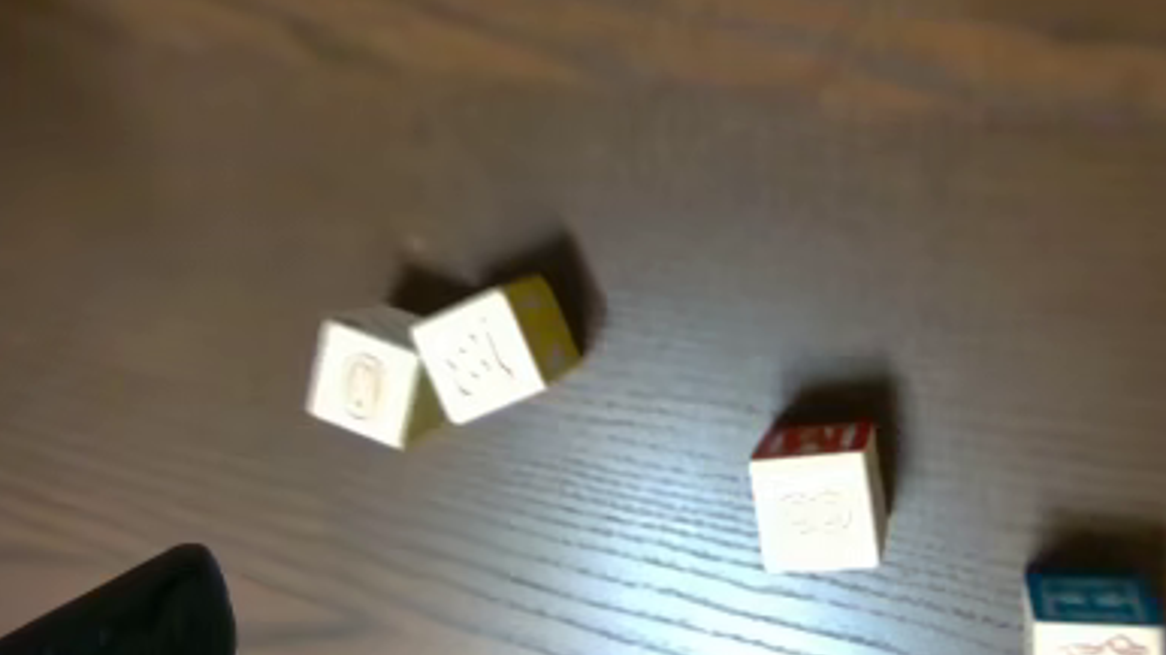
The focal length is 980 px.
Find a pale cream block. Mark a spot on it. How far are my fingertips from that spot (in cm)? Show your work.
Where the fingertips would meet: pixel (692, 626), depth ≈ 9.5 cm
Pale cream block: pixel (373, 393), depth ≈ 27.7 cm
Forward = object depth - fingertip depth = 27.7 - 9.5 = 18.2 cm
Right of the fingertips ≈ -9.1 cm
Down from the fingertips ≈ 0.1 cm
Total distance = √(forward² + right² + down²) = √(18.2² + (-9.1)² + 0.1²) = 20.3 cm
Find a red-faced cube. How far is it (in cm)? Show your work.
Location: (814, 463)
Edge pixels: (812, 428), (824, 572)
Size in pixels = √((824 - 812)² + (572 - 428)²) = 144 px
Actual size ≈ 3.7 cm
Depth = focal length × actual size / size in pixels = 980 × 3.7 / 144 = 25.2 cm
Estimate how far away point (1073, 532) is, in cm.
26.3
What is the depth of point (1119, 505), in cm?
25.9
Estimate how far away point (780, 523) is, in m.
0.251
